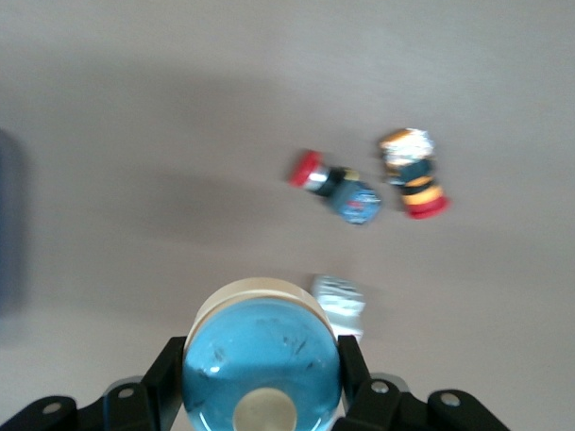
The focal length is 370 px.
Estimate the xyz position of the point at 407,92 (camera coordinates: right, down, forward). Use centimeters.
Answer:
(10.5, -10.8, 32.1)

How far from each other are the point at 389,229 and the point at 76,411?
311 millimetres

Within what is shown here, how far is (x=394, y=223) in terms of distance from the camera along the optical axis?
0.364 meters

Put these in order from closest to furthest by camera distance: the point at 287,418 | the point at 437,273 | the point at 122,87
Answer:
1. the point at 287,418
2. the point at 122,87
3. the point at 437,273

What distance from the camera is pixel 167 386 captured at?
12.6 cm

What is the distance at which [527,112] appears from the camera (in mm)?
324

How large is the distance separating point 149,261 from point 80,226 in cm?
7.7

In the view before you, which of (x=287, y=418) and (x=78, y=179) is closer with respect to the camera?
(x=287, y=418)

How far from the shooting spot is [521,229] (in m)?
0.364

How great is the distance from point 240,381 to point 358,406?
0.038 metres

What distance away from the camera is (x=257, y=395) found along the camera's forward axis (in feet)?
0.368

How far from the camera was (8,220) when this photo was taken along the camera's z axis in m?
0.370

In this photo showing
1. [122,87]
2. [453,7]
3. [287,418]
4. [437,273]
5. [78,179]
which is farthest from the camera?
[437,273]

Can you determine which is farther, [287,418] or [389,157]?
[389,157]

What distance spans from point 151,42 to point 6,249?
10.55 inches

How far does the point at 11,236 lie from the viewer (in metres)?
0.376

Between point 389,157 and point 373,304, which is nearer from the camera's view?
point 389,157

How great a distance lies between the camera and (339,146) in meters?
0.338

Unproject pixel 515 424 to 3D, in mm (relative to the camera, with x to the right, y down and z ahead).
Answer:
(285, 263, 453)

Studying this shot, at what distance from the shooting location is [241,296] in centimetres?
13.9

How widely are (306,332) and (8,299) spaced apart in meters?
0.427

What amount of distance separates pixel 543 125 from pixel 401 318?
0.234m

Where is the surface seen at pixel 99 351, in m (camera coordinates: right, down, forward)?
(-0.221, 0.160, 0.426)
